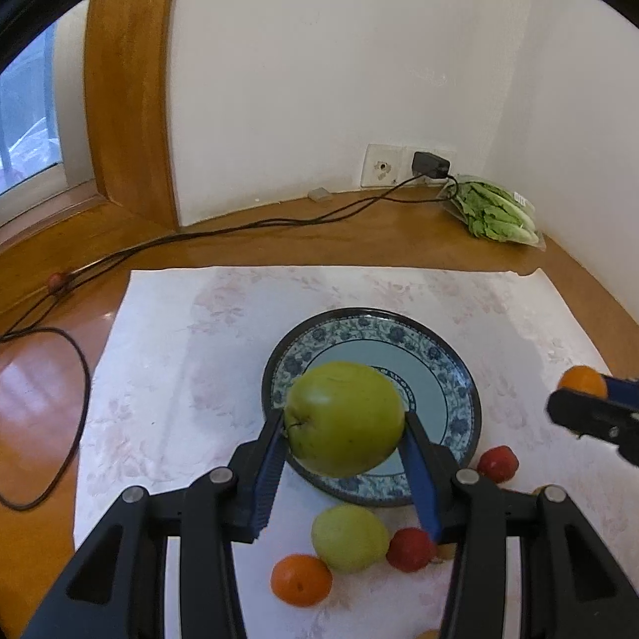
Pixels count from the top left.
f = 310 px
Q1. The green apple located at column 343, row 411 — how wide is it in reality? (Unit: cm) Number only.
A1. 4.0

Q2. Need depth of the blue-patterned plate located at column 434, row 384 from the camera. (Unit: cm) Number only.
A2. 25.6

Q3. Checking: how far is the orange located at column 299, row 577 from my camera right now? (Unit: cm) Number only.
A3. 12.7

